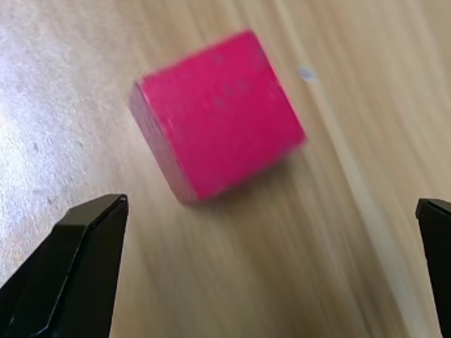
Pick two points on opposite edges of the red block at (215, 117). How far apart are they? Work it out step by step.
True size ≈ 3.8 cm
Opposite edges: (186, 59), (246, 179)
Size in the image = sqrt((246 - 186)^2 + (179 - 59)^2) = 134 px
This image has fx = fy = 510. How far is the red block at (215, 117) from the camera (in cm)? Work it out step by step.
Depth = focal length * true size / size in the image = 510 * 3.8 / 134 = 14.5 cm
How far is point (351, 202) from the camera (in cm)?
19.7
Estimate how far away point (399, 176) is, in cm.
20.2
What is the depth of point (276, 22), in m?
0.198
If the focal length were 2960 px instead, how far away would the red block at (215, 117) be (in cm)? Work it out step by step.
Depth = focal length * true size / size in the image = 2960 * 3.8 / 134 = 83.9 cm
